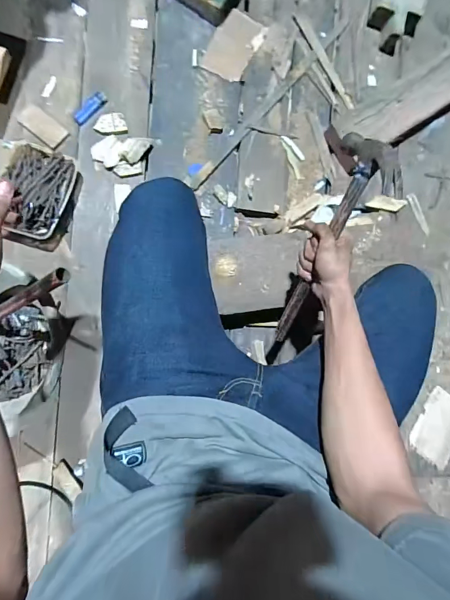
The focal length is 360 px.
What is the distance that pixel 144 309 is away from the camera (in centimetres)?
46.8

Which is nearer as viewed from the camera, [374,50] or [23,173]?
[23,173]

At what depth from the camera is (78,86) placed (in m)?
0.726

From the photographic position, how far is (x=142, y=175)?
2.479ft

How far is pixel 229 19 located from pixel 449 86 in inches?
20.75

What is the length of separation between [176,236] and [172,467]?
30.7cm

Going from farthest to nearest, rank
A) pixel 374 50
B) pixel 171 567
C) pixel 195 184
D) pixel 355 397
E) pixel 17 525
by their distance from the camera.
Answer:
pixel 374 50
pixel 195 184
pixel 355 397
pixel 17 525
pixel 171 567

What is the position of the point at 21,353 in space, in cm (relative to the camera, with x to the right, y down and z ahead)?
(-37.3, 9.8, 66.1)

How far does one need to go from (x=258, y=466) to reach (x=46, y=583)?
0.219m

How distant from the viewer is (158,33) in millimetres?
769

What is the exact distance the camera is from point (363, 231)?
0.737 m

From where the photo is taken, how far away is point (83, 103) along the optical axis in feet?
2.385

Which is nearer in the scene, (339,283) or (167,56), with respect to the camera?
(339,283)

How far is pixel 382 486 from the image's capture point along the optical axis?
36.6 cm

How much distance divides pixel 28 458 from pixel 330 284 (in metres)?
0.626

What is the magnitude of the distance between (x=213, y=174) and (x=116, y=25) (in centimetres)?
36.8

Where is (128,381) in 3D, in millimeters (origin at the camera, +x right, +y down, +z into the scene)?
(-116, 98, 433)

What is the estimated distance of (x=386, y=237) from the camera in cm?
75.9

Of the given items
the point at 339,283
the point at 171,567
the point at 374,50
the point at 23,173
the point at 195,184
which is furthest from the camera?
the point at 374,50

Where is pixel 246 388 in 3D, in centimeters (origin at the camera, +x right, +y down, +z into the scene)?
(2.7, 11.4, 46.0)

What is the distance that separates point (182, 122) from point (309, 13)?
1.335 ft

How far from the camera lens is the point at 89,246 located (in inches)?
28.64

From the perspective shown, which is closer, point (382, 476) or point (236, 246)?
point (382, 476)
